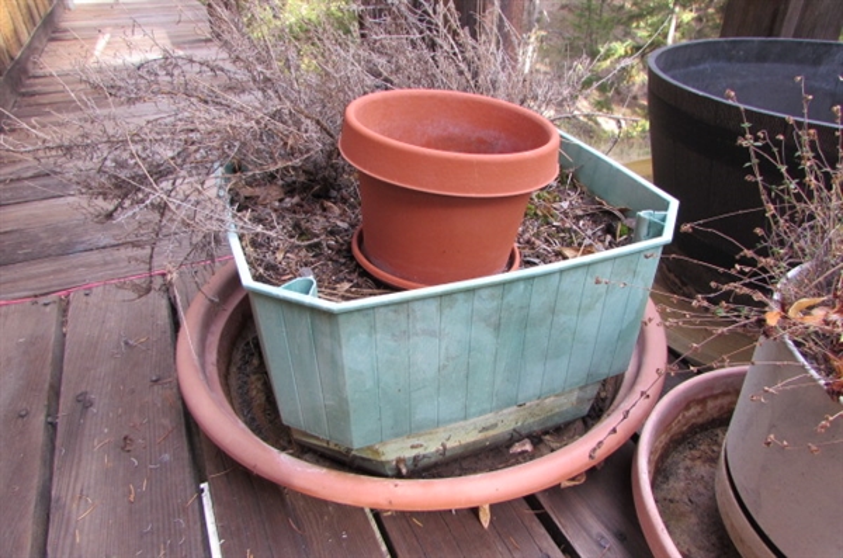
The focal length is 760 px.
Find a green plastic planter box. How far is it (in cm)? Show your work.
Pixel: (461, 340)
Edges: (280, 408), (655, 269)
Size in the image = sqrt((655 - 280)^2 + (408 - 269)^2) = 400 px
Actual size: about 36.4 cm
Distance = focal length * actual size / size in the image = 760 * 36.4 / 400 = 69.2 cm
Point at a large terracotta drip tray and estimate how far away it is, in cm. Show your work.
Pixel: (419, 447)
Edges: (228, 397), (599, 416)
Size in the image = sqrt((599 - 228)^2 + (416 - 397)^2) = 371 px
Actual size: about 38.8 cm
Distance = focal length * actual size / size in the image = 760 * 38.8 / 371 = 79.5 cm
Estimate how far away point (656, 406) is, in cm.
72.6
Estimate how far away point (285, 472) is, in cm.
66.8
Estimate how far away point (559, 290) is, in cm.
68.2
